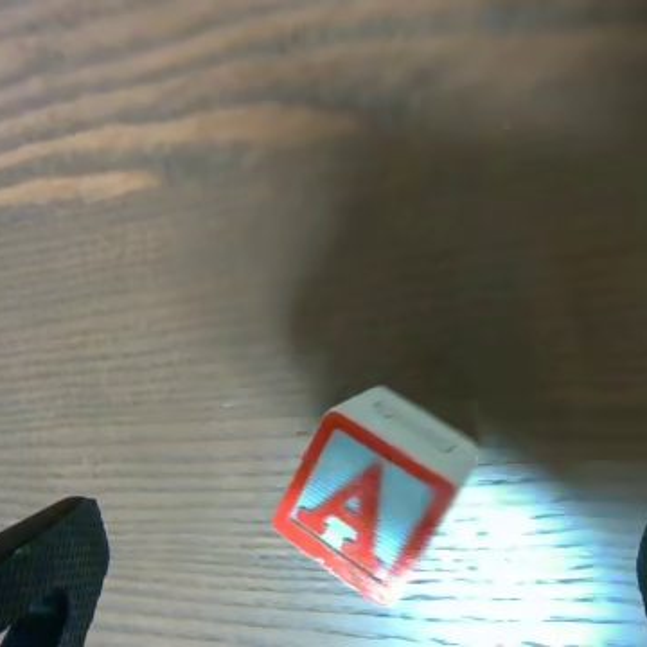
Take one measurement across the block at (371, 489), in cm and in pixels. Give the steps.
Real size ≈ 2.8 cm
Endpoints: (306, 451), (436, 528)
Apparent size = sqrt((436 - 306)^2 + (528 - 451)^2) = 151 px
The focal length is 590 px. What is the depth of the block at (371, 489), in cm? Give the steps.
Depth = focal length * real size / apparent size = 590 * 2.8 / 151 = 10.9 cm
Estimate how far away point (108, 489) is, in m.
0.169
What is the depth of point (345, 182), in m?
0.142
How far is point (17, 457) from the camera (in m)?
0.180
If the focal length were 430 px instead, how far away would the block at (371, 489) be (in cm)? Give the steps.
Depth = focal length * real size / apparent size = 430 * 2.8 / 151 = 8.0 cm
